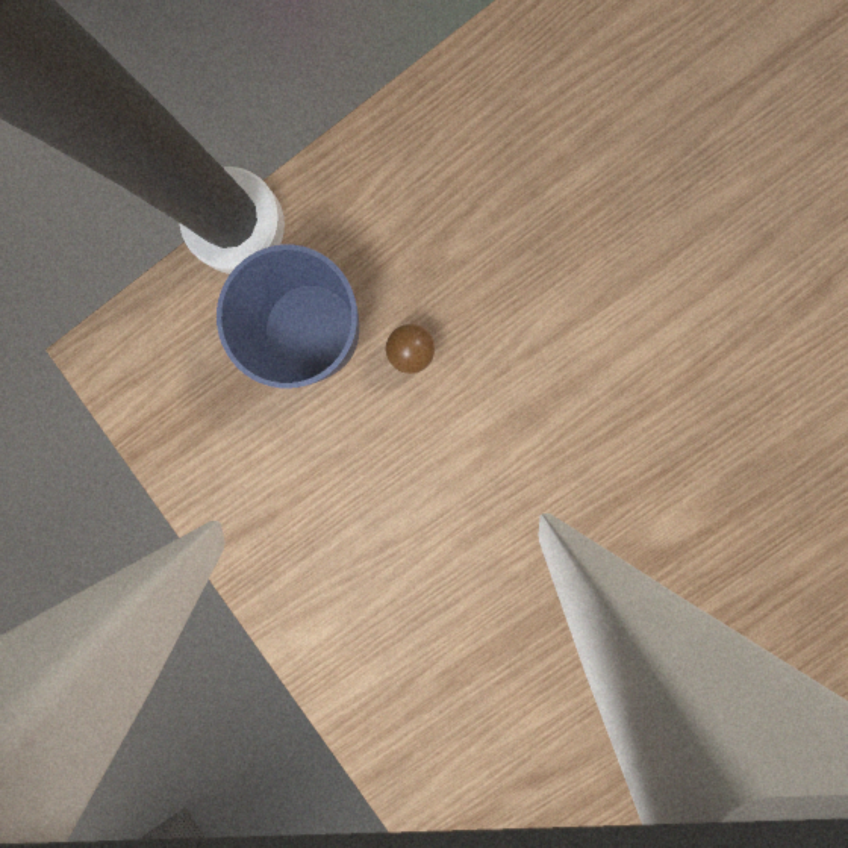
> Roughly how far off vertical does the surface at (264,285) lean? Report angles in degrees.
10
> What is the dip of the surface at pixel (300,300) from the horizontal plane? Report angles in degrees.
0
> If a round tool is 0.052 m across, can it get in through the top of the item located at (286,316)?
yes
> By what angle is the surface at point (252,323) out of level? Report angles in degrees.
80
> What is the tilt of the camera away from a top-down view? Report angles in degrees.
3
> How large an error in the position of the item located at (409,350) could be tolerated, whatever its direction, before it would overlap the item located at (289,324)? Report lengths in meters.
0.024
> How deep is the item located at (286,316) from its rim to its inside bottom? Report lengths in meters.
0.065
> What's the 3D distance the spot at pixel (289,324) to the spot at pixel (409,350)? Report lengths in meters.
0.124
